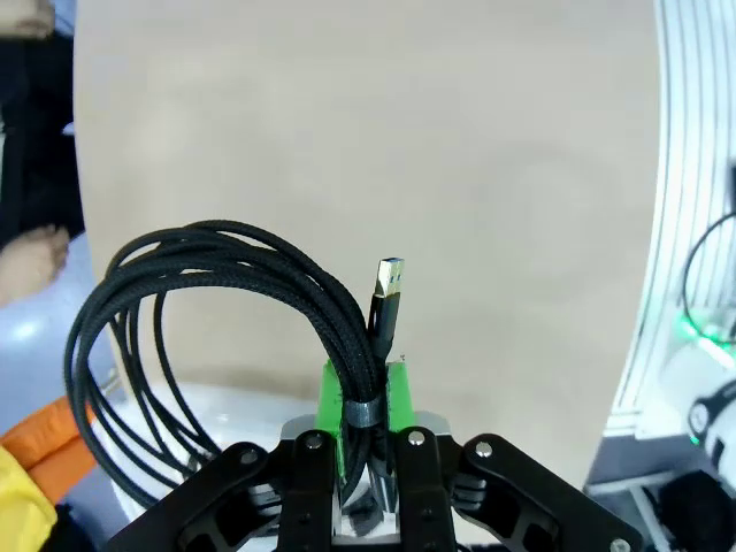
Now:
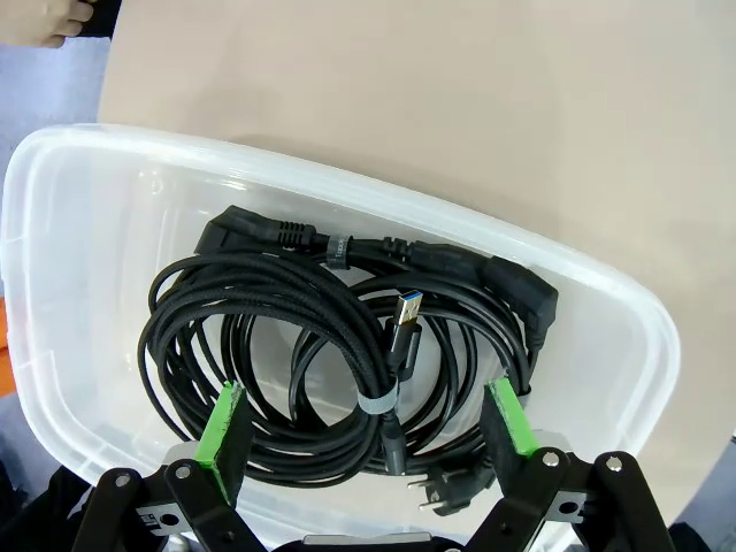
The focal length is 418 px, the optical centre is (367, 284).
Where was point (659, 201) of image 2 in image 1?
[451, 360]
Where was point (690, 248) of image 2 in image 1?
[488, 380]
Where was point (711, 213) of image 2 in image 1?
[501, 354]
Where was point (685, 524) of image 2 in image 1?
[703, 473]
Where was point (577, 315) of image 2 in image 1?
hidden
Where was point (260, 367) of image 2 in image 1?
hidden
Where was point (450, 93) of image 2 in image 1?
[297, 334]
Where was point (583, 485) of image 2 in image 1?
on the gripper
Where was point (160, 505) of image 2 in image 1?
on the gripper
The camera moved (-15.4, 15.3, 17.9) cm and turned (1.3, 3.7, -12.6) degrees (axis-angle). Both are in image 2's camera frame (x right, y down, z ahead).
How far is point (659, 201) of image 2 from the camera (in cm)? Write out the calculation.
Same point in image 1: (451, 360)
Lens distortion: too large to triangulate
Depth by eye ≈ 22.4 cm
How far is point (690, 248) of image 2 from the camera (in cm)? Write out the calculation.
Same point in image 1: (488, 380)
Lens distortion: too large to triangulate
Depth by eye ≈ 22.9 cm
